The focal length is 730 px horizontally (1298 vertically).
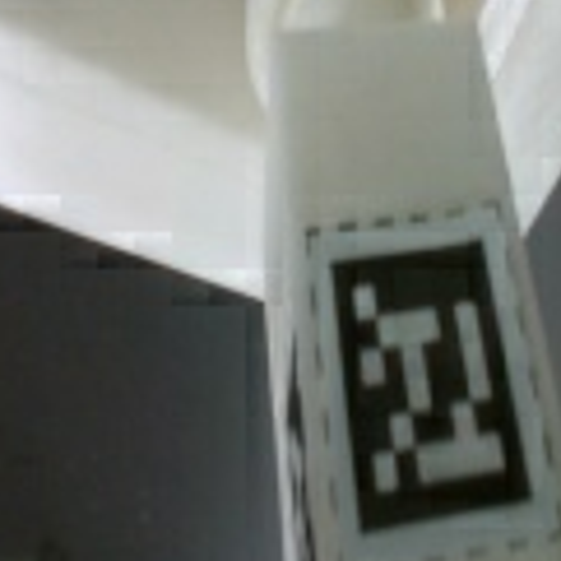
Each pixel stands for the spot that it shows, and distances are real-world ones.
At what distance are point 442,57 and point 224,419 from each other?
5.90 inches

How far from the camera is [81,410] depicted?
0.237 m

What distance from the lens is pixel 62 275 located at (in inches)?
7.98

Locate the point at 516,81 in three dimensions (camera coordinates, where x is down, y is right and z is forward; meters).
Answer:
(-0.019, 0.040, 0.123)

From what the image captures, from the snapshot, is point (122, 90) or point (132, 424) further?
point (132, 424)

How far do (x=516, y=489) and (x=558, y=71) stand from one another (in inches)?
2.25

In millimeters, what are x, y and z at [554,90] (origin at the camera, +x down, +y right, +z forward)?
(-18, 47, 123)

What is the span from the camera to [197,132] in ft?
0.436

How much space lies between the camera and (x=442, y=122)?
0.096 m

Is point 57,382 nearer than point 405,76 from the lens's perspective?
No

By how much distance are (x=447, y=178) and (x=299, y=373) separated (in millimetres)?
25

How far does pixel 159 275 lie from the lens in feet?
0.662

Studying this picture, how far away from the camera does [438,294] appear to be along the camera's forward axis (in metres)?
0.087

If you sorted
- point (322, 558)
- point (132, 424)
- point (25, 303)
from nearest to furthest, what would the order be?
1. point (322, 558)
2. point (25, 303)
3. point (132, 424)

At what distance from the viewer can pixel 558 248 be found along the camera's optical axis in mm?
192

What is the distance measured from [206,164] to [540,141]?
0.061 m

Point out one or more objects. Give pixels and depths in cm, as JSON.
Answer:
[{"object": "upright leg", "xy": [396, 317], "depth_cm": 8.6}]

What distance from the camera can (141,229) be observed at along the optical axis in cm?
14.6
